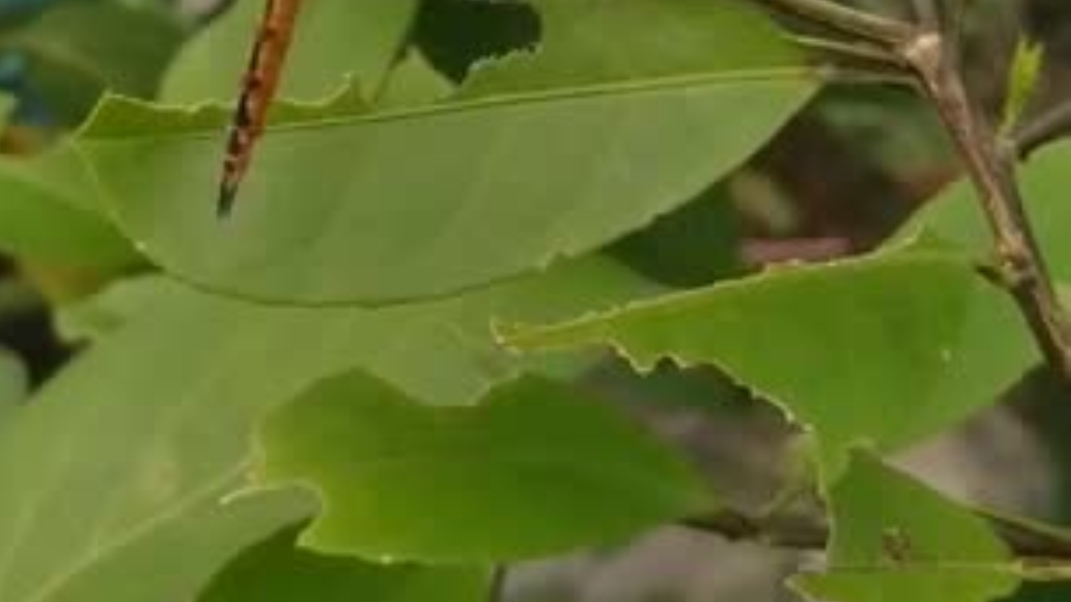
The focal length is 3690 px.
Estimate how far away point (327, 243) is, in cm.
31.1
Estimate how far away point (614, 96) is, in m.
0.32
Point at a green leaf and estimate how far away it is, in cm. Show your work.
Position in the image: (470, 148)
Edges: (134, 239), (799, 57)
Apparent size = sqrt((799 - 134)^2 + (239 - 57)^2) = 689 px
True size ≈ 5.8 cm
Distance = focal length * true size / apparent size = 3690 * 5.8 / 689 = 31.1 cm
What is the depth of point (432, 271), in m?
0.31
